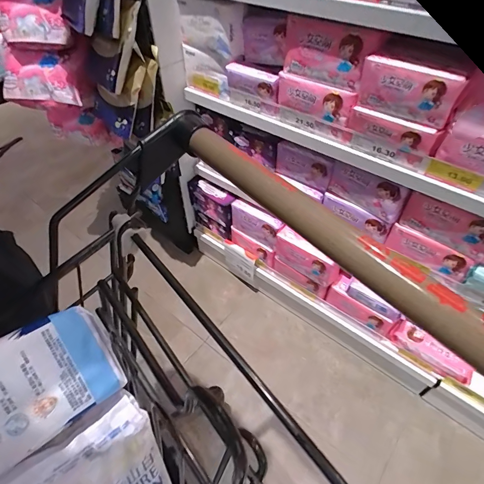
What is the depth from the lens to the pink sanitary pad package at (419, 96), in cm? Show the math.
Edge pixels: (360, 78), (456, 102)
Real size across the view ≈ 16.8 cm
Apparent size = sqrt((456 - 360)^2 + (102 - 78)^2) = 99 px
Focal length ≈ 330 px
Distance = focal length * real size / apparent size = 330 * 16.8 / 99 = 56.0 cm
